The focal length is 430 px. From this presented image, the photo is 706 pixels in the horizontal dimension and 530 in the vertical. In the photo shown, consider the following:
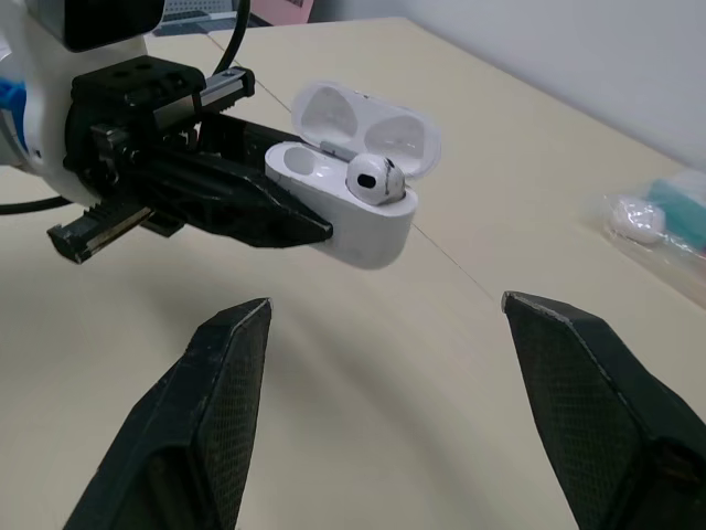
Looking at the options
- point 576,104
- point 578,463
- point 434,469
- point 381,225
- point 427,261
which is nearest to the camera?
point 578,463

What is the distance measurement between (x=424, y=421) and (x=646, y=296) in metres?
0.242

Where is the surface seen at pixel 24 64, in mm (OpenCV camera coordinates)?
(-105, -65, 137)

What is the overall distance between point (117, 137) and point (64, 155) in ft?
0.089

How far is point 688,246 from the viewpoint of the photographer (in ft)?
1.296

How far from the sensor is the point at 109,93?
14.0 centimetres

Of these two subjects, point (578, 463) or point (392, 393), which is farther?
point (392, 393)

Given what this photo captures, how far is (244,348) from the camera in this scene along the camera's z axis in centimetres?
8.0

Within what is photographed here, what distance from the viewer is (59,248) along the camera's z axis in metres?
0.148

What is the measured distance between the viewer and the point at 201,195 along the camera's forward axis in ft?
0.435

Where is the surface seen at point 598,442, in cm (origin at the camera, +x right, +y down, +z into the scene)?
(3.7, 2.7, 6.5)

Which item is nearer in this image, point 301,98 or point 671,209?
point 301,98

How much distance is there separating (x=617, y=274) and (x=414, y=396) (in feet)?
0.769

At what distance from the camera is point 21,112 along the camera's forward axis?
0.151m

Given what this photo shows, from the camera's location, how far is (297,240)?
13.7 centimetres

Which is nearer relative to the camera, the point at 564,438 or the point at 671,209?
the point at 564,438

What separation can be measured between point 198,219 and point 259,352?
0.067 meters

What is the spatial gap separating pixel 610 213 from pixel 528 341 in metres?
0.410

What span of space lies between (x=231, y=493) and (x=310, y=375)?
189 mm

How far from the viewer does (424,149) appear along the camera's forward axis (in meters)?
0.132

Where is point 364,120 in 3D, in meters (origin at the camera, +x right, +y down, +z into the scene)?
(0.003, -0.046, 0.135)

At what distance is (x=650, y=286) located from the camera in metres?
0.366

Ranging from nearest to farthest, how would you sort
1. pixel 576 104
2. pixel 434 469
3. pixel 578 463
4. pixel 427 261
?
1. pixel 578 463
2. pixel 434 469
3. pixel 427 261
4. pixel 576 104
